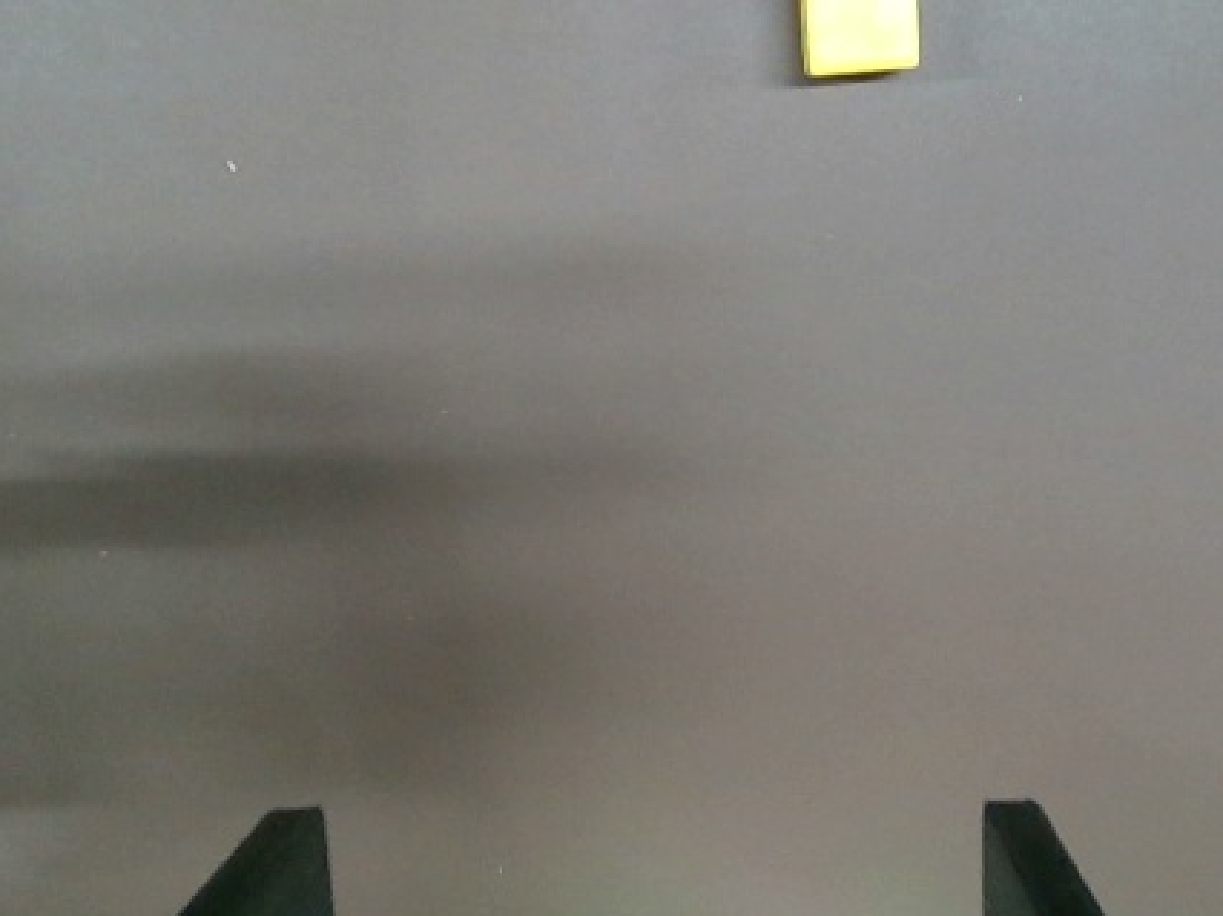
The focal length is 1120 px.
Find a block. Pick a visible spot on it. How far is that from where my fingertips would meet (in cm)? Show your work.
Where the fingertips would meet: at (657, 822), depth ≈ 16.4 cm
Block: at (859, 4), depth ≈ 50.2 cm
Ahead = object depth − fingertip depth = 50.2 − 16.4 = 33.8 cm
Right of the fingertips ≈ 6.9 cm
Down from the fingertips ≈ -24.7 cm
Straight-line distance = √(ahead² + right² + down²) = √(33.8² + 6.9² + (-24.7)²) = 42.4 cm
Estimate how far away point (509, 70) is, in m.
0.549
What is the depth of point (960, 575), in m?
0.622
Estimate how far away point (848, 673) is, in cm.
64.2
